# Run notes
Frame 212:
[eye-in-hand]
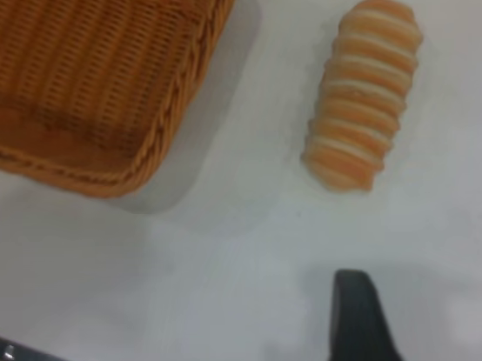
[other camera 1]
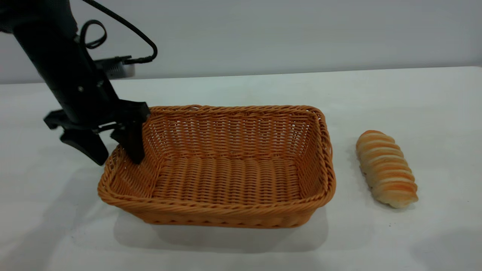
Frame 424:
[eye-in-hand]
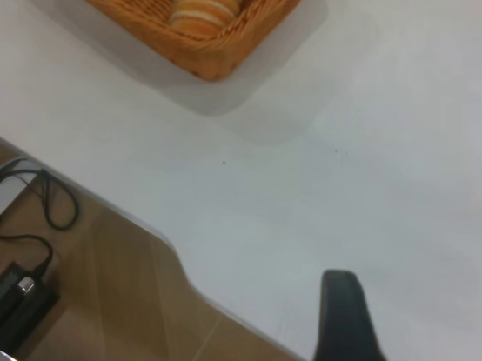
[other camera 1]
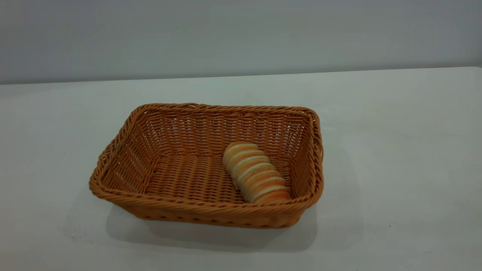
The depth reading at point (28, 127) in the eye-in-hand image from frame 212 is 41 centimetres.
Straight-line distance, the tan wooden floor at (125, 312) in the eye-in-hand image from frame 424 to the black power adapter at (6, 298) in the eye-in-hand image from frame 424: 27 centimetres.
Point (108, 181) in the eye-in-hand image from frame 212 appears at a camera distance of 32 centimetres.
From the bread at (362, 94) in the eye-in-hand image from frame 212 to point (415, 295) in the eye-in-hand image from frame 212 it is 15 centimetres.
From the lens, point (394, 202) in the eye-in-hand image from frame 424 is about 46 centimetres away.
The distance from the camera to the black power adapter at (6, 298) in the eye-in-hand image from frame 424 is 126 centimetres.
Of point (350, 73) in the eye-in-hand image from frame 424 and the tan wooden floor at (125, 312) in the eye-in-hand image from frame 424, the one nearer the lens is point (350, 73) in the eye-in-hand image from frame 424.
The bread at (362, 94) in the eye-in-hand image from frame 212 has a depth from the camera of 37 centimetres.
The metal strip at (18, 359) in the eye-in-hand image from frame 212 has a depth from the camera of 39 centimetres.
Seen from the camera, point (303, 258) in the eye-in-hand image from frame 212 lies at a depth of 39 centimetres.
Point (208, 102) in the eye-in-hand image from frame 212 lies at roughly 42 centimetres from the camera.
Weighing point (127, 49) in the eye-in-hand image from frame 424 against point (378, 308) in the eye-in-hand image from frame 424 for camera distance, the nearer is point (378, 308) in the eye-in-hand image from frame 424.
